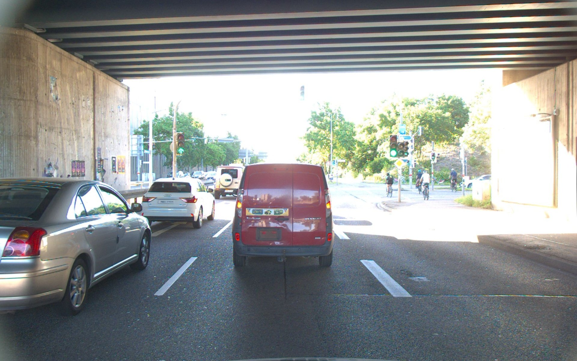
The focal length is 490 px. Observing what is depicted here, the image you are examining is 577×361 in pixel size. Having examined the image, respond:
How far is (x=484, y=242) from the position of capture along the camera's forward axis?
11834mm

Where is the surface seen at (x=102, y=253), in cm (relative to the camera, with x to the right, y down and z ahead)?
(-232, 87, 589)

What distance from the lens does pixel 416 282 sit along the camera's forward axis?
7.28 meters

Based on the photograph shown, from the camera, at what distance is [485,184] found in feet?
68.7

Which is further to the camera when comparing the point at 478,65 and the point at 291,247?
the point at 478,65

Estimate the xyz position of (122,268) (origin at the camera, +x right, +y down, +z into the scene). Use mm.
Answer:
(-2397, 1217, 6815)

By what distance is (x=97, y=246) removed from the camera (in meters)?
5.80

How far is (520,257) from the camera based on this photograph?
9.62 metres

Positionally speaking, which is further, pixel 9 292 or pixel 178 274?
pixel 178 274

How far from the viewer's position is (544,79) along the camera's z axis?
1595cm

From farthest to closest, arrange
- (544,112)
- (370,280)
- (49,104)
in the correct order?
1. (544,112)
2. (49,104)
3. (370,280)

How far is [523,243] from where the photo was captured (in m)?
10.5

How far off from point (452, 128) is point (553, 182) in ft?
195

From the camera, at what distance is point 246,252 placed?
306 inches

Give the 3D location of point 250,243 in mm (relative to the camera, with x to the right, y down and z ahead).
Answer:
(-682, 1017, 7808)

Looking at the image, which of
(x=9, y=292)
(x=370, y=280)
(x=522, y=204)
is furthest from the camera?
(x=522, y=204)

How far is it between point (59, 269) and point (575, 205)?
47.0 ft

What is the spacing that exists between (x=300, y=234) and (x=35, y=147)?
8.12 meters

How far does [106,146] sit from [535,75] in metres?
15.1

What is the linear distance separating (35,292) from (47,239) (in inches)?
20.0

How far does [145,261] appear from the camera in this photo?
26.4ft

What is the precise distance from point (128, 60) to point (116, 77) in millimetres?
3345
